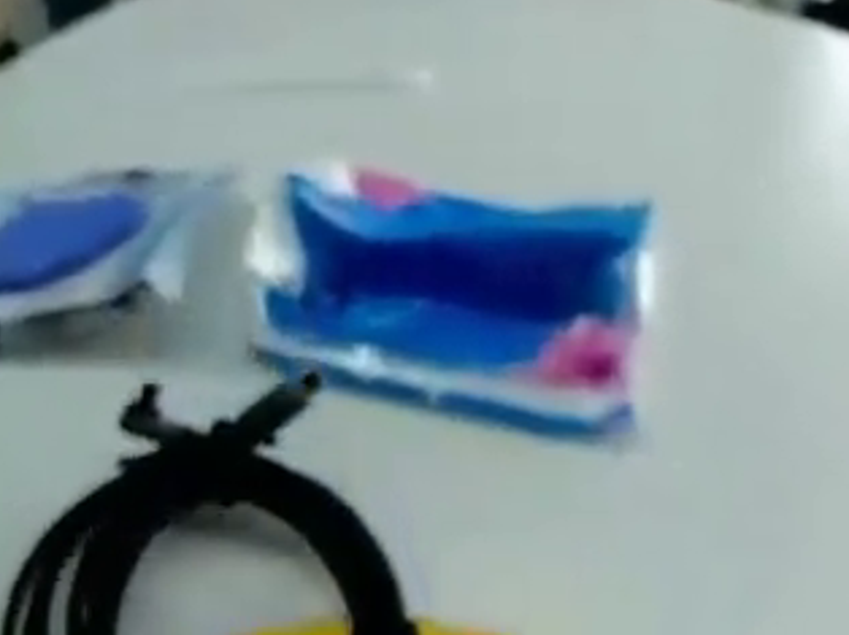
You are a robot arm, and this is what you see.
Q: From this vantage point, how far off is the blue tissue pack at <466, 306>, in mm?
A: About 193mm from the camera.
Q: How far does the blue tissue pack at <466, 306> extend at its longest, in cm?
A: Maybe 13.0cm.
